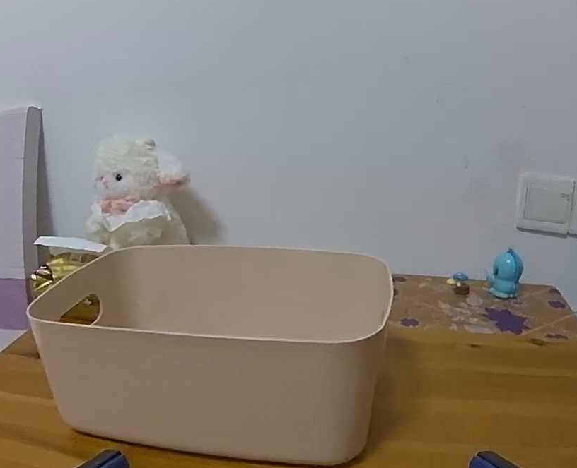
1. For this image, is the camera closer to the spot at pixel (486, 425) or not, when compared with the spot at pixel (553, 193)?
yes
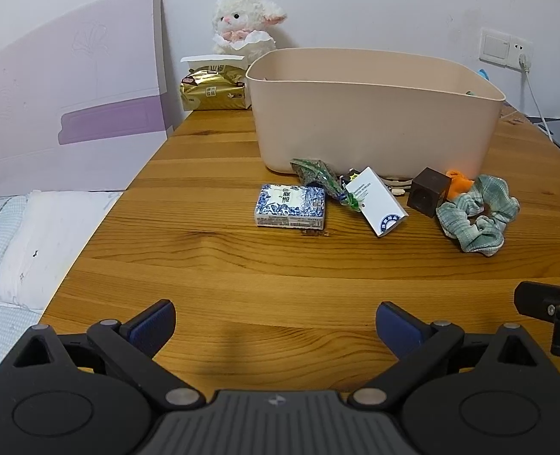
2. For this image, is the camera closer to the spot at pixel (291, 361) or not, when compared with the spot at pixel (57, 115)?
yes
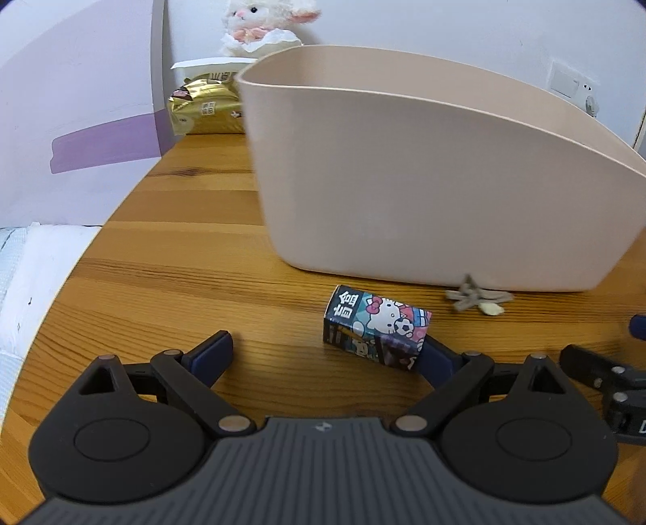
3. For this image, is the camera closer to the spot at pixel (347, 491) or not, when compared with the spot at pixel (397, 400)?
yes
